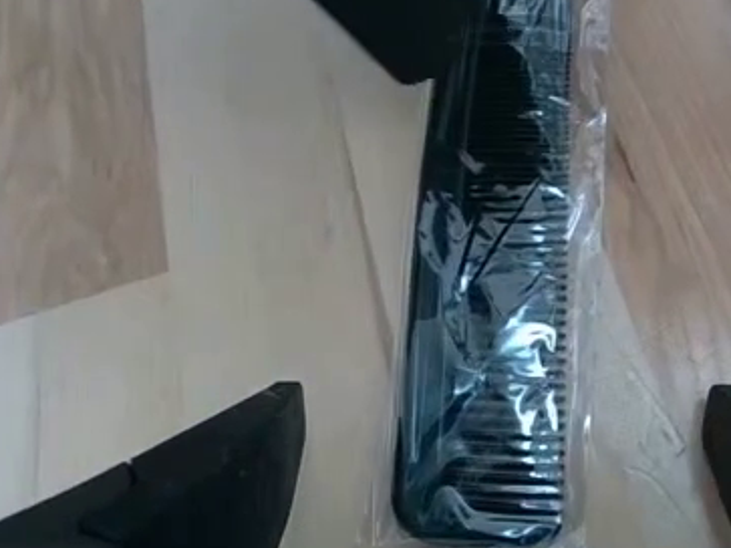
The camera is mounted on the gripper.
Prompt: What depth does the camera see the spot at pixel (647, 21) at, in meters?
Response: Its depth is about 0.136 meters.

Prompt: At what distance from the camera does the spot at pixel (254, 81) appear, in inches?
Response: The depth is 6.2 inches.

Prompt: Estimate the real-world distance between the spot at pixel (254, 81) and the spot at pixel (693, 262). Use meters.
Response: Close to 0.106 meters.

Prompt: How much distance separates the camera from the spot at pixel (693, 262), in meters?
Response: Its depth is about 0.114 meters.

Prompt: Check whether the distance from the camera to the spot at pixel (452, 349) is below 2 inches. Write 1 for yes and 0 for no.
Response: 0

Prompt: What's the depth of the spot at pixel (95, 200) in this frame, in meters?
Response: 0.158 meters or so.

